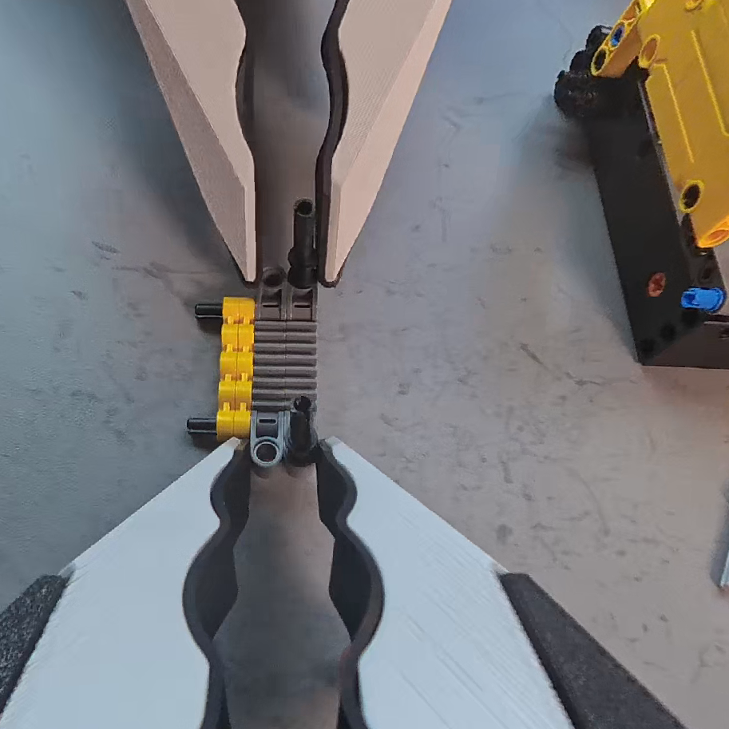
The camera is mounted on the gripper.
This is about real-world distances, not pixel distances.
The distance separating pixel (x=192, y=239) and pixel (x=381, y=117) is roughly 0.06 m.
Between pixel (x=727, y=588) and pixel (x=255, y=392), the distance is 0.14 m.
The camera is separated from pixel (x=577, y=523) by 0.18 m.
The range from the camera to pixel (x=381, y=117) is 0.16 m.
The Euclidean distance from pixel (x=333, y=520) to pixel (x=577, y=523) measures 0.09 m.
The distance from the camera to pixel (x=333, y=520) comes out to 0.12 m.
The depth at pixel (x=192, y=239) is 0.18 m.
